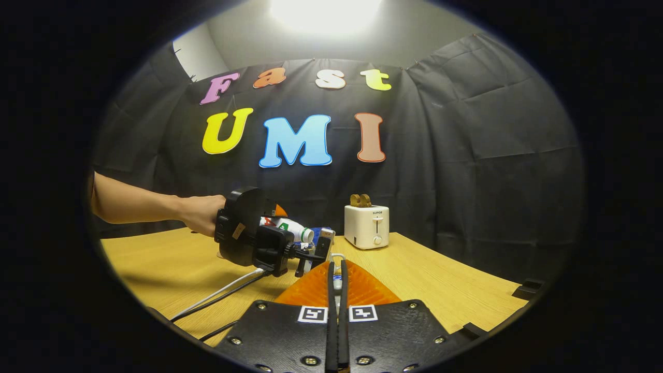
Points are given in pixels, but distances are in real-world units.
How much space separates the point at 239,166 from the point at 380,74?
1140 millimetres

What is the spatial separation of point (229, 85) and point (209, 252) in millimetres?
1250

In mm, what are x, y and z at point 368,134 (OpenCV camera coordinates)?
(183, -330, 796)

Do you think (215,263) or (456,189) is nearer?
(215,263)

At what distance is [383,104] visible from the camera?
0.818m

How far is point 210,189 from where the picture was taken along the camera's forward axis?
2.356 ft

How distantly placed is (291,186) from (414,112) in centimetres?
81.8

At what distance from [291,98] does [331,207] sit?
2.464 ft

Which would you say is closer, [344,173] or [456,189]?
[456,189]

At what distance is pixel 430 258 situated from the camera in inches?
14.65

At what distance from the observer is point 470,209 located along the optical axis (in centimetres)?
46.1

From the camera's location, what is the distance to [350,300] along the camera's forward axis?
7.7cm

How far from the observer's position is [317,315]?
0.058 metres

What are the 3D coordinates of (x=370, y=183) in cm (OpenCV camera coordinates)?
(18.0, -4.1, 78.9)

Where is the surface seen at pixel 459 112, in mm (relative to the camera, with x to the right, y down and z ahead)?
(587, -414, 507)

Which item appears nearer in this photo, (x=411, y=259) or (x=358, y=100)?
(x=411, y=259)

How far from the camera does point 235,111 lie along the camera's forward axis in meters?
0.764

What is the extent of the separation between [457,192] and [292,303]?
0.703 m

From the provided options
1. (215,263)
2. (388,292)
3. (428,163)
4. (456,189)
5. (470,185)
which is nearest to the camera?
(388,292)

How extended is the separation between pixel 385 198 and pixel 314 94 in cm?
78.2

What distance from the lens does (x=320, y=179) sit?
30.12 inches

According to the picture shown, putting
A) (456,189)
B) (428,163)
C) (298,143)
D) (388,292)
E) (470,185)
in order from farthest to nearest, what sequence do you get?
(298,143) → (428,163) → (456,189) → (470,185) → (388,292)

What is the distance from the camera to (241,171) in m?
0.740
